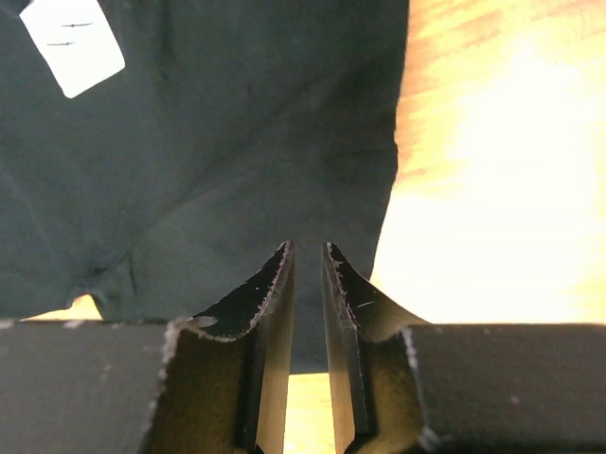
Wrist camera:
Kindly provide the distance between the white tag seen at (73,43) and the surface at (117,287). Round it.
18 centimeters
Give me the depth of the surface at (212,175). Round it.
23 centimeters
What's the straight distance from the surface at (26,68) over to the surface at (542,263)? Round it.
34 centimeters
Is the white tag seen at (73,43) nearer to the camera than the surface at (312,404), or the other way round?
the white tag seen at (73,43)
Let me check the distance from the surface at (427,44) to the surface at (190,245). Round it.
19 centimeters
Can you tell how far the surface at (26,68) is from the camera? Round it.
24 centimeters
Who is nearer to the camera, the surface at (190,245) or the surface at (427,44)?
the surface at (427,44)
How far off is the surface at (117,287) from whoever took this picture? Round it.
29 centimeters
